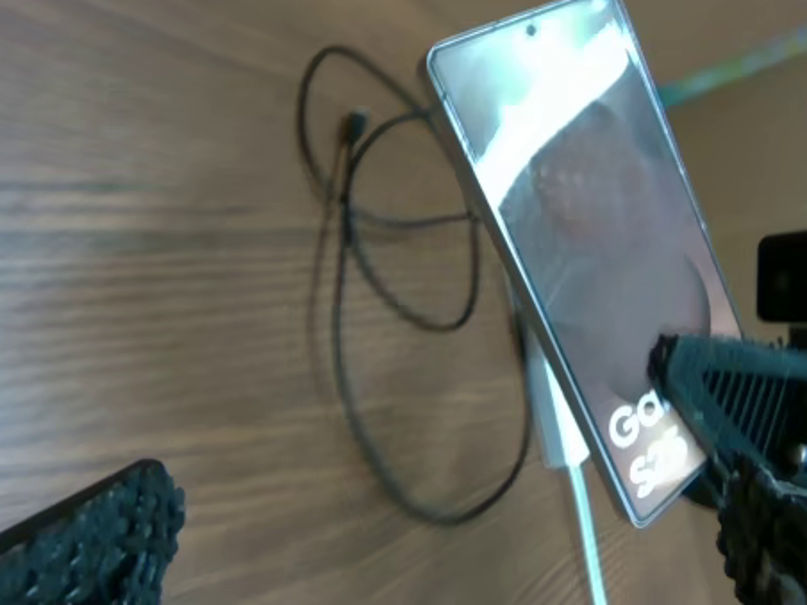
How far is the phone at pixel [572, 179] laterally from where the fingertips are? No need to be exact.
The sideways correction needed to align the end effector with the phone at pixel [572, 179] is 37 mm to the right.
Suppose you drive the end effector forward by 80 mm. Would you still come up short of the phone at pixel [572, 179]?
yes
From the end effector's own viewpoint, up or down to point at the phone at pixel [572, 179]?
In the wrist camera image, pointing straight at the phone at pixel [572, 179] requires the gripper to move up.
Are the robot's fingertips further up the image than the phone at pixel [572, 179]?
No.
